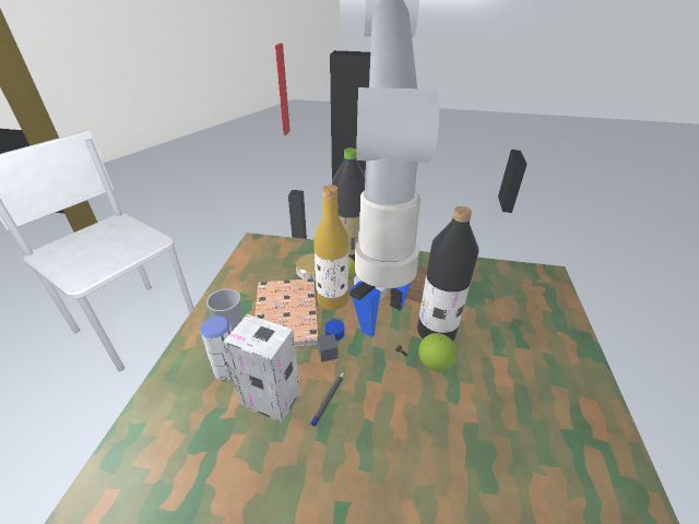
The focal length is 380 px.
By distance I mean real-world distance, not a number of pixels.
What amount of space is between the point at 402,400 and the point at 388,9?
63.2 cm

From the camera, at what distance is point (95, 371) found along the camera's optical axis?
1662 millimetres

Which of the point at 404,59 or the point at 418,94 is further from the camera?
the point at 404,59

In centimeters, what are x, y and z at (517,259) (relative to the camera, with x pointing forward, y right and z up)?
(233.9, 102.0, 1.7)

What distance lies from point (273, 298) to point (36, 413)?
4.256 feet

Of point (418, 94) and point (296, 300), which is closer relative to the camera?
point (418, 94)

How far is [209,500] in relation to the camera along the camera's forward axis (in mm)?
590

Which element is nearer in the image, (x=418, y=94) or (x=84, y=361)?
(x=418, y=94)

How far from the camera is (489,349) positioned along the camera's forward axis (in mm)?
829

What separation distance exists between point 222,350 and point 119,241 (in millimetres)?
1221

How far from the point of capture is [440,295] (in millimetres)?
755

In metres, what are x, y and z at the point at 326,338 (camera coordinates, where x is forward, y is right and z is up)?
(0.800, -0.049, -0.160)

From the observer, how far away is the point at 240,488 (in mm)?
604

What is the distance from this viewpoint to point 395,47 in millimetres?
413

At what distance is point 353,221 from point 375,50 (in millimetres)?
549

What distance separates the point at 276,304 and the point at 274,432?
31.0 centimetres

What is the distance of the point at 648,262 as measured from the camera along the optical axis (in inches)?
91.70

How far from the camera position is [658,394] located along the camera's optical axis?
1.61m

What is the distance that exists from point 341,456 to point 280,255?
1.931 ft

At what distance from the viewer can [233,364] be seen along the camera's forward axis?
636mm

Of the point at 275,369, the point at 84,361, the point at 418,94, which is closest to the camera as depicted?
the point at 418,94

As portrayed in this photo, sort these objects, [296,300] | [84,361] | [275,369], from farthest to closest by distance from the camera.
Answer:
[84,361] > [296,300] > [275,369]

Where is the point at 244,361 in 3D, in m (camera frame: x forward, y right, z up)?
(0.618, -0.169, -0.161)
